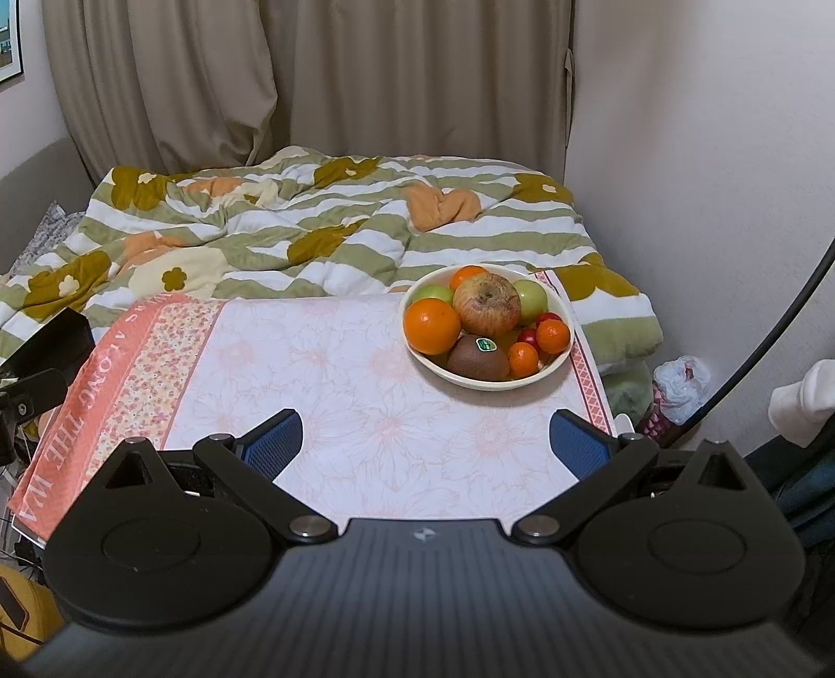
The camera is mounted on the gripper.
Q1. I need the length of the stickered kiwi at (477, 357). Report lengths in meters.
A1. 0.061 meters.

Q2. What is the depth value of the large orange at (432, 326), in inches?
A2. 14.9 inches.

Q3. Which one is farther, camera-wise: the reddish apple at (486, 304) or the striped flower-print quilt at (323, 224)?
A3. The striped flower-print quilt.

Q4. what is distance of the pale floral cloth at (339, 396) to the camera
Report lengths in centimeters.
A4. 39.5 centimeters.

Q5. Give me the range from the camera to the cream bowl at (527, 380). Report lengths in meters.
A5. 0.366 meters.

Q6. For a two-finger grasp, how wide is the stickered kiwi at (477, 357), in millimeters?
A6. 43 millimeters.

